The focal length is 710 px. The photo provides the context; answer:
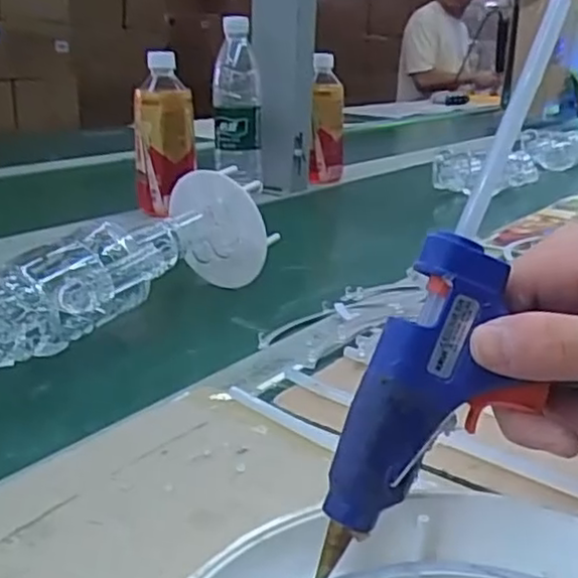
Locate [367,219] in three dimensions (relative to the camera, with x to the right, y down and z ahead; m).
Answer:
(0.133, -0.119, 1.219)

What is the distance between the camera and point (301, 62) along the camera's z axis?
3.474 feet

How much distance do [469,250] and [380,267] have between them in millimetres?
1045

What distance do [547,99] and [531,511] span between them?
6.635 ft

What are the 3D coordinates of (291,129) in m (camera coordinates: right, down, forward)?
(0.004, -0.235, 1.059)

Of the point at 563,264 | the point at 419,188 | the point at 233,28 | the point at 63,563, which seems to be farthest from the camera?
the point at 419,188

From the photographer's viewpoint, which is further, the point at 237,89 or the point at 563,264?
the point at 237,89

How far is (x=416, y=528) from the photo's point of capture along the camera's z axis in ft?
0.91

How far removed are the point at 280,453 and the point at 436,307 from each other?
0.506 feet

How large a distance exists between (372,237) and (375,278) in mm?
81

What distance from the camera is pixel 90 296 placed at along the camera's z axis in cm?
47.2

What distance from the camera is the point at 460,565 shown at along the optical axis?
27.4cm

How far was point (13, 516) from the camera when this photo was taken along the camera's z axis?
0.31 metres

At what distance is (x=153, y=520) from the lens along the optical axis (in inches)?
12.51

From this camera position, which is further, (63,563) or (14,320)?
(14,320)

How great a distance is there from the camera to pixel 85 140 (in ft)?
4.43

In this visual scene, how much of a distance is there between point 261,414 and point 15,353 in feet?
0.57

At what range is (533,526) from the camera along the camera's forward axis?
0.898 ft

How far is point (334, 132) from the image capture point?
110.6cm

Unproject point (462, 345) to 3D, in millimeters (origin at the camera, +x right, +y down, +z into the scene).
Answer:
(60, 20, 244)

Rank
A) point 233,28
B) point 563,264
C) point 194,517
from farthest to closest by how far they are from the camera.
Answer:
1. point 233,28
2. point 194,517
3. point 563,264

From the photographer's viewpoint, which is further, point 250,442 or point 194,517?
point 250,442
